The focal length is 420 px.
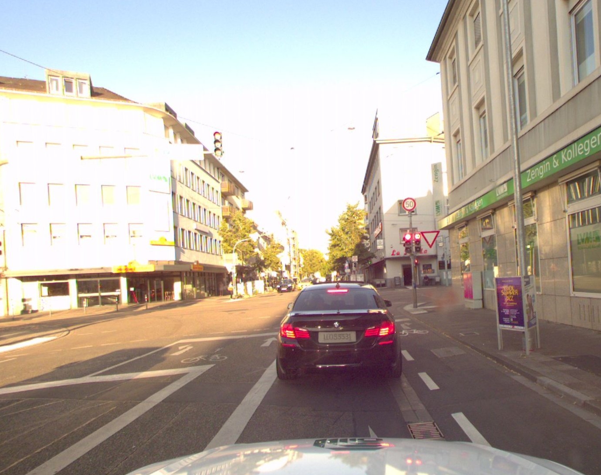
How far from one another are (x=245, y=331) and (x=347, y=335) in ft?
25.4

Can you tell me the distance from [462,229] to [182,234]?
30.2m

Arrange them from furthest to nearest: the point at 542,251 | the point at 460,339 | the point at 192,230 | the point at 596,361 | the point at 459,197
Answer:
the point at 192,230 > the point at 459,197 > the point at 542,251 > the point at 460,339 > the point at 596,361

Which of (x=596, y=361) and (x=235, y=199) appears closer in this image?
(x=596, y=361)

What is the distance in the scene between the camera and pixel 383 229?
4758 cm

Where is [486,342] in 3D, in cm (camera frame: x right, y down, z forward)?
(356, 198, 765)

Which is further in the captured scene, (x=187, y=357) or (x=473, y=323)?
(x=473, y=323)

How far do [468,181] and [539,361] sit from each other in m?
11.3

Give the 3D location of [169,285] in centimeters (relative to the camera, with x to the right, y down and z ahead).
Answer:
(-1458, 558, 4943)

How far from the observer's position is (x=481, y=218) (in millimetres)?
14142

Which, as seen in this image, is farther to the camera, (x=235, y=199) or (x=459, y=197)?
(x=235, y=199)

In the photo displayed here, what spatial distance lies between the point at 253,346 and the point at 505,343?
5.50 m

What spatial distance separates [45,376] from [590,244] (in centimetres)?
1056

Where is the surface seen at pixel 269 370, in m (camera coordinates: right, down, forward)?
(-0.50, 2.20, 7.00)

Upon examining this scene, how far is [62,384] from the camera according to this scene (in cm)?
689

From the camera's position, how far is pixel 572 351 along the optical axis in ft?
20.4

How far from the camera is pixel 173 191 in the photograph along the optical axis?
39966 millimetres

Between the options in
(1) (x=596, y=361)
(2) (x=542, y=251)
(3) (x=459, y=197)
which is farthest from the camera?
(3) (x=459, y=197)

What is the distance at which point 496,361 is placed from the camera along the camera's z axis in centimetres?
633

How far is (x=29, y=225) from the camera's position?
113 ft

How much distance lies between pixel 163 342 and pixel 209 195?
41134 mm

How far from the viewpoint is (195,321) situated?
1690 cm

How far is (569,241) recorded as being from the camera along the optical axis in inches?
345
